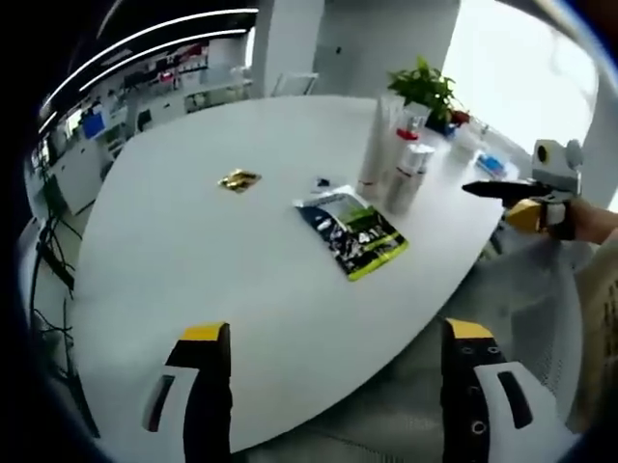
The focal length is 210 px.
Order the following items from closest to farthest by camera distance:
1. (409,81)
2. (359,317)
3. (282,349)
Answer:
(282,349) → (359,317) → (409,81)

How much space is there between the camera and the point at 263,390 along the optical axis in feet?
0.490

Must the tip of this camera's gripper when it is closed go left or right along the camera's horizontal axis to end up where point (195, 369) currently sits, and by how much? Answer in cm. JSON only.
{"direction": "left", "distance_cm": 5.4}

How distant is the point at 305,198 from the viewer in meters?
0.342

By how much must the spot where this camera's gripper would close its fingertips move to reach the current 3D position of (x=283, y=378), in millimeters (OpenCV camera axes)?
(-42, 87, 37)

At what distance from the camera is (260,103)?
0.805m

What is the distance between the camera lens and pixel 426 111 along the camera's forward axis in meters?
0.791

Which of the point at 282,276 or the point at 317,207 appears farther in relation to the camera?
the point at 317,207

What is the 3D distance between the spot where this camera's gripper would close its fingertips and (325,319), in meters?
0.096

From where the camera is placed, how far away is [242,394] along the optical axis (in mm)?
141

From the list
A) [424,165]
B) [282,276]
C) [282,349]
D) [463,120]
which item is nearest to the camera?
[282,349]

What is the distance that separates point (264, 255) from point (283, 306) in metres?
0.075

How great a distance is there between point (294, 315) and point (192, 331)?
13.3 centimetres

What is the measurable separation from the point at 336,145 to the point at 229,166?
28.6 cm

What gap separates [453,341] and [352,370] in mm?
137

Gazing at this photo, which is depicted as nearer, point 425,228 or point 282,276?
point 282,276

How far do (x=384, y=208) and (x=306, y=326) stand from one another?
244 millimetres

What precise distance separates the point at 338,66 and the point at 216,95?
101.55 inches

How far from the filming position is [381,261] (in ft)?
0.892

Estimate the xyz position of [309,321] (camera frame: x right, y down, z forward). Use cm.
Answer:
(-2.1, 9.1, 20.7)

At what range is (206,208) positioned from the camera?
0.970ft

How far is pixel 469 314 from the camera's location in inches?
8.96

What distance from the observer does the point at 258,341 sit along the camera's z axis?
0.183 meters

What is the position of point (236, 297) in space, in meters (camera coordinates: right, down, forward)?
(-0.107, 0.069, 0.211)

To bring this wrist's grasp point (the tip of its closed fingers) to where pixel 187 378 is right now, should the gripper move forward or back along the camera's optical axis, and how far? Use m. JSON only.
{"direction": "back", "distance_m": 0.073}

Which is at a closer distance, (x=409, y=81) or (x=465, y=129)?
(x=465, y=129)

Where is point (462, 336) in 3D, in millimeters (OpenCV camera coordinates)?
(65, 48, 76)
